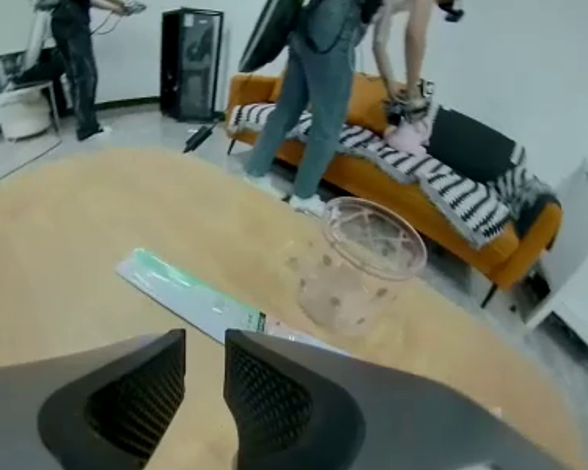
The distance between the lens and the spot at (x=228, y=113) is 1.303 meters.
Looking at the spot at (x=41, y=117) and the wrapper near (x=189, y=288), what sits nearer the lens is the wrapper near (x=189, y=288).
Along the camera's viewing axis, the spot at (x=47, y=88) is 1.103 meters out.
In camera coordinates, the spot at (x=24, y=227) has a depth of 0.168 meters.
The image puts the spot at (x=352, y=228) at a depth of 0.237 meters.
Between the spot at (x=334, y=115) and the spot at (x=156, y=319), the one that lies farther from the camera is the spot at (x=334, y=115).
